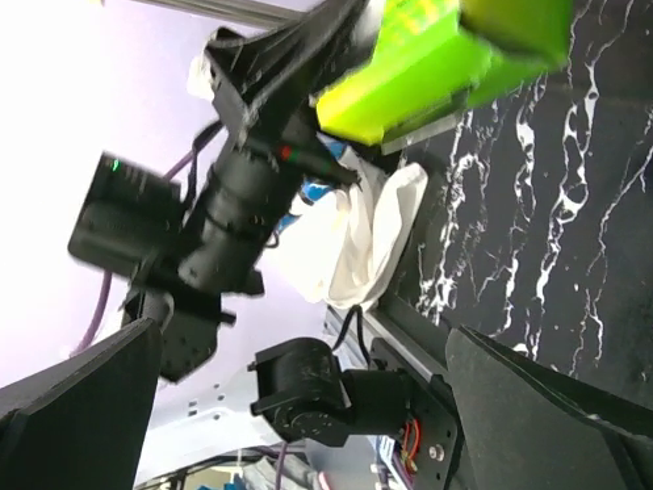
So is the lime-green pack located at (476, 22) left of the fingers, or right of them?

Right.

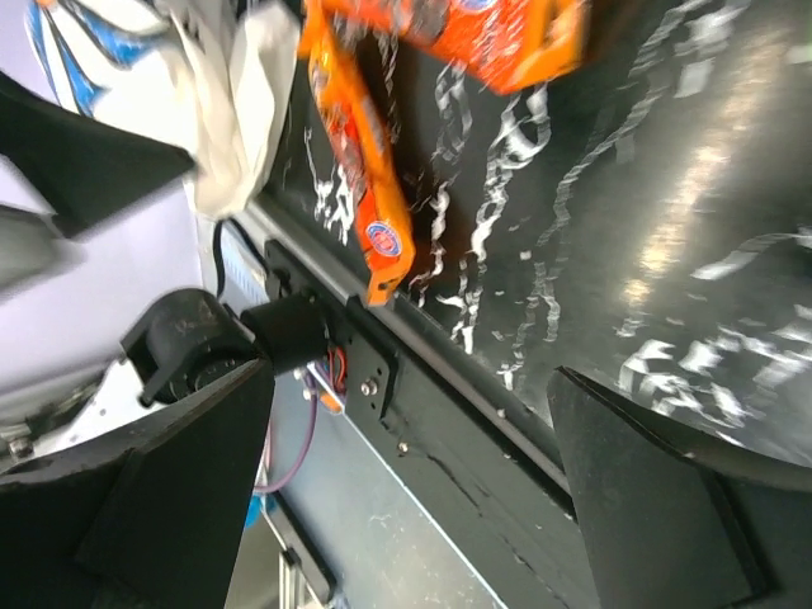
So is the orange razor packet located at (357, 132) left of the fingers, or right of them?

Left.

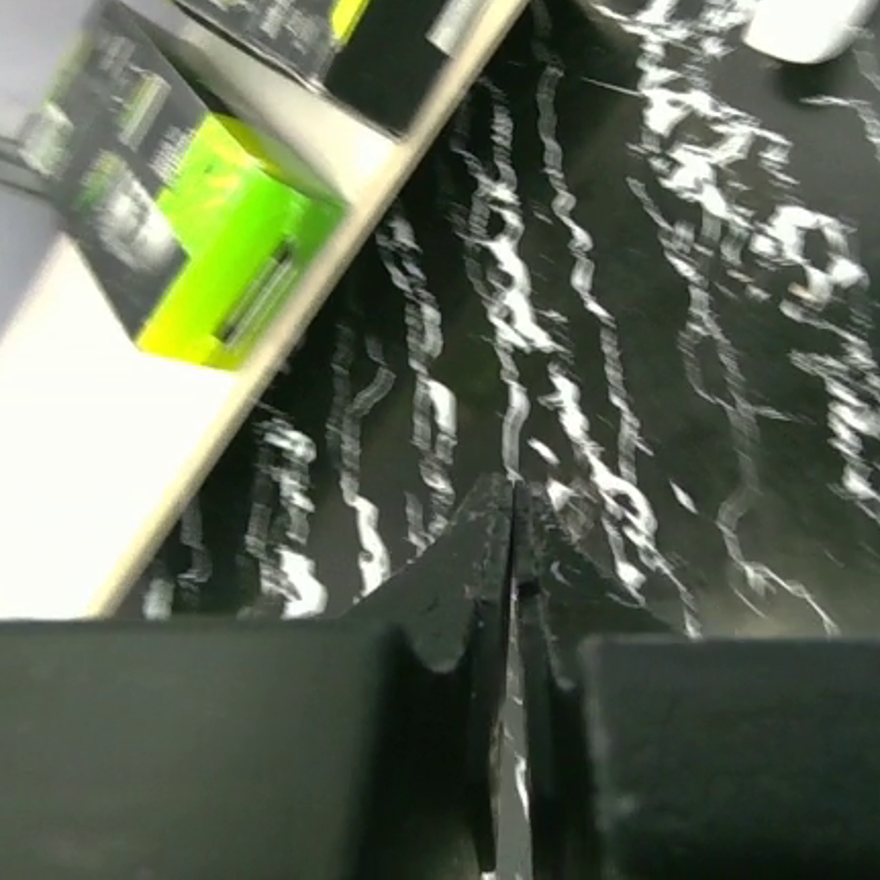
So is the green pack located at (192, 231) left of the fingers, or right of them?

Left.

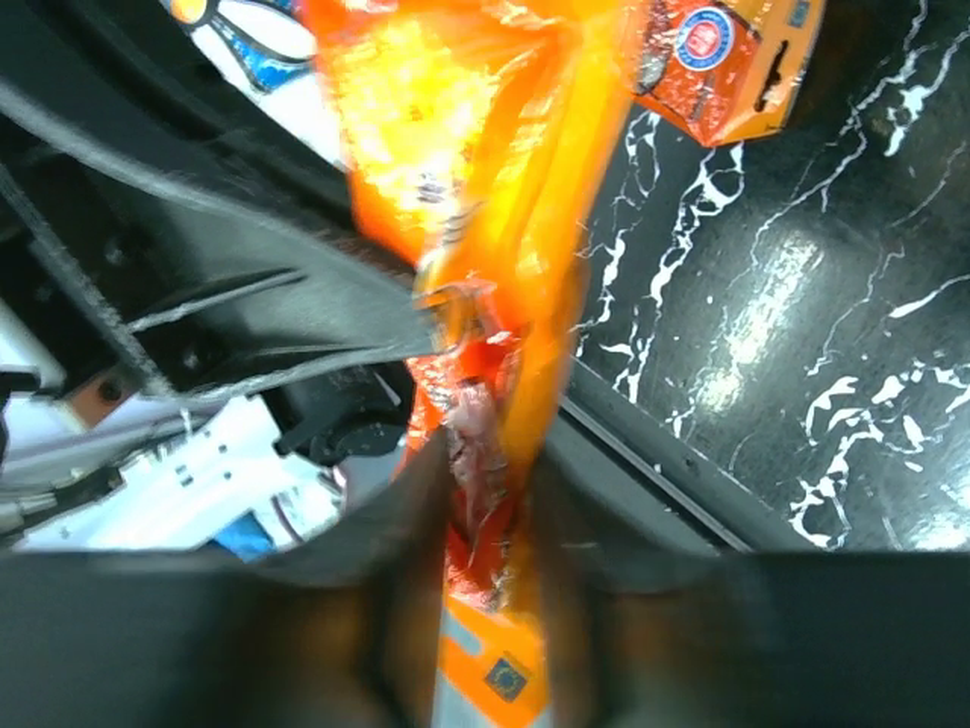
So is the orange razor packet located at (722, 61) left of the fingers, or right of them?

Right.

